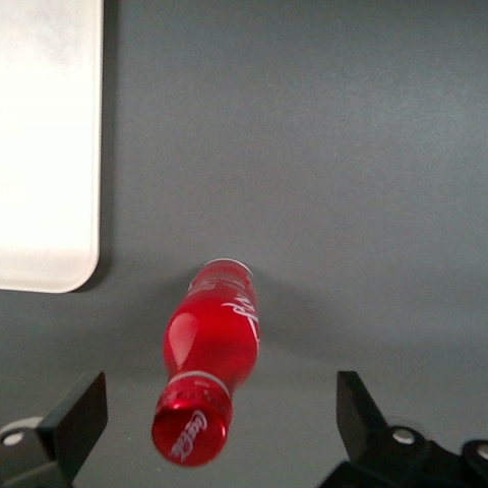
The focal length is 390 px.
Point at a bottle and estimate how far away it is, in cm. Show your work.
Position in the image: (210, 345)
Edges: (164, 357), (251, 368)
Span in pixels = sqrt((251 - 164)^2 + (368 - 357)^2) = 88 px
Actual span: about 4.3 cm
Distance from the camera = focal length * actual span / span in pixels = 390 * 4.3 / 88 = 19.1 cm
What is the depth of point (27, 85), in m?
0.290
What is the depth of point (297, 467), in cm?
34.1
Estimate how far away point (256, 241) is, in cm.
30.9
